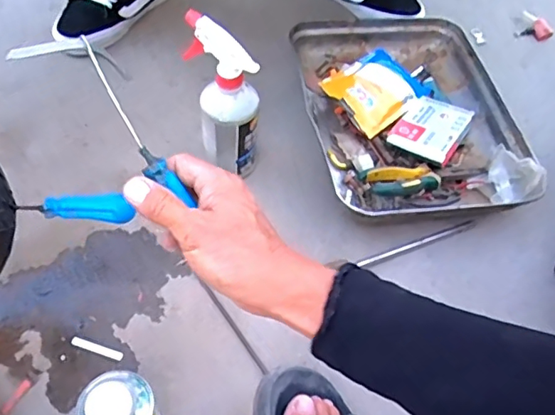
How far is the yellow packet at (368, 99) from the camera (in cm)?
77.9
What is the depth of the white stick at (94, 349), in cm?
58.4
